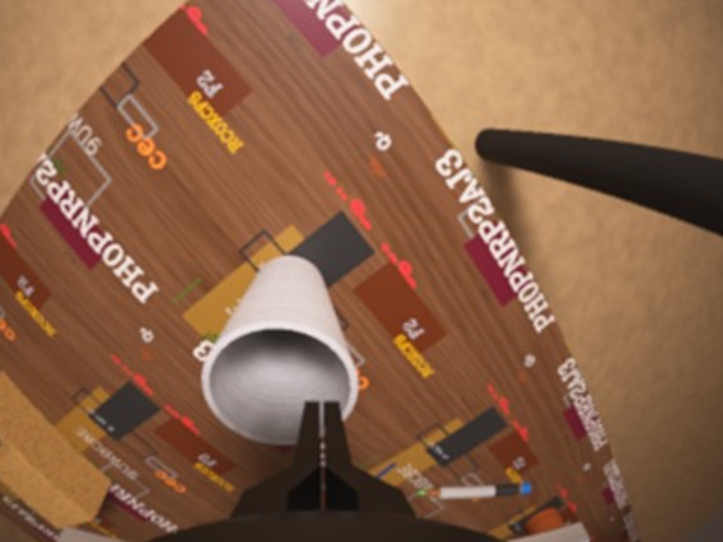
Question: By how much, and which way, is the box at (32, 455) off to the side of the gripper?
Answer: 0.254 meters to the left, roughly.

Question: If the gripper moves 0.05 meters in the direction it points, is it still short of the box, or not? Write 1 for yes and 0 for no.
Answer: 1

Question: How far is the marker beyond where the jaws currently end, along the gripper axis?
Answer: 0.158 meters in the pointing direction.

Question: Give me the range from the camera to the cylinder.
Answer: I'd say 0.356 meters.

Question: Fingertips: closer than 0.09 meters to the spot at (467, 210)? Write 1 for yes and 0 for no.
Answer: 0

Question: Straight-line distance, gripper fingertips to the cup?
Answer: Roughly 0.124 meters.

